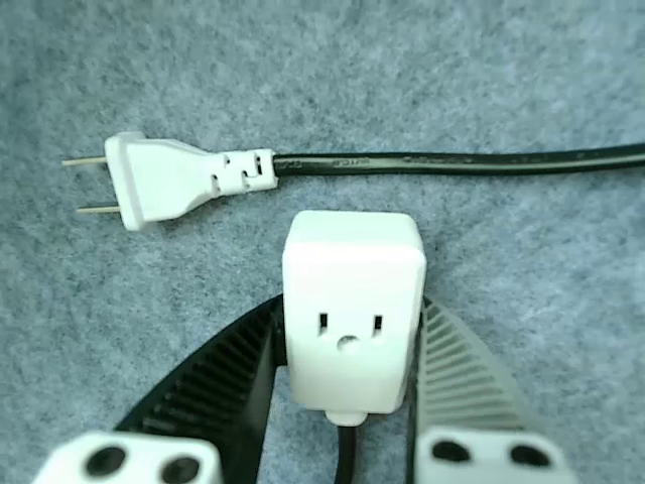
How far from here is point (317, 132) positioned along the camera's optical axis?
106 millimetres

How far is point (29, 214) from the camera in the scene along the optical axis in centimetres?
12.9

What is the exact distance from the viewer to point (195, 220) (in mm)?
121

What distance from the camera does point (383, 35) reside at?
0.096 metres

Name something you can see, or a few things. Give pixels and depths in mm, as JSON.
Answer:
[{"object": "outlet socket", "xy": [353, 308], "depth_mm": 98}]

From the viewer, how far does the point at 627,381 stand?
0.116 metres

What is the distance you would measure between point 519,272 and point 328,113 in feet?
0.195

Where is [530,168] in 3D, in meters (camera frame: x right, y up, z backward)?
(0.044, 0.016, -0.098)

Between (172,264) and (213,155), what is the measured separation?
0.124 feet

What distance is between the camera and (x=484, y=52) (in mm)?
94

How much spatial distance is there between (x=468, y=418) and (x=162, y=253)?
88 mm

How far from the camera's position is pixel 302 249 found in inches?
3.67

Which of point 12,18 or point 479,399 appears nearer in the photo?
point 479,399

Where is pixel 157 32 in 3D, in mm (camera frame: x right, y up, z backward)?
(-37, 47, -104)

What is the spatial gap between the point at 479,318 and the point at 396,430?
4.5 cm

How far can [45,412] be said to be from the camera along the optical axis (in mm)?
159
